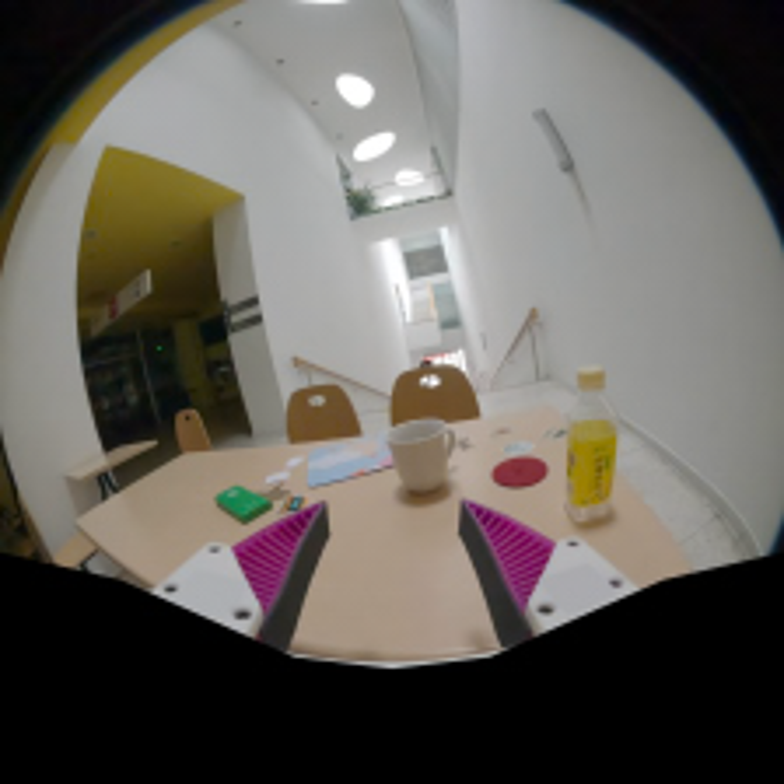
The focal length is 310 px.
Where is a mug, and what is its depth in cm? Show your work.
Pixel: (421, 456)
Edges: (393, 456), (449, 456)
Apparent size = 449 − 393 = 56 px
True size ≈ 8.3 cm
Depth = focal length × true size / apparent size = 310 × 8.3 / 56 = 45.9 cm
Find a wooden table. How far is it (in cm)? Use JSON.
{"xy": [386, 561], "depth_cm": 30.8}
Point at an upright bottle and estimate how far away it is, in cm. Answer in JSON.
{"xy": [593, 456], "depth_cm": 26.1}
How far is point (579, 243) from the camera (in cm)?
193.0
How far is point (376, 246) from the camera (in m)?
6.505
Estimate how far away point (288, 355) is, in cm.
398.3
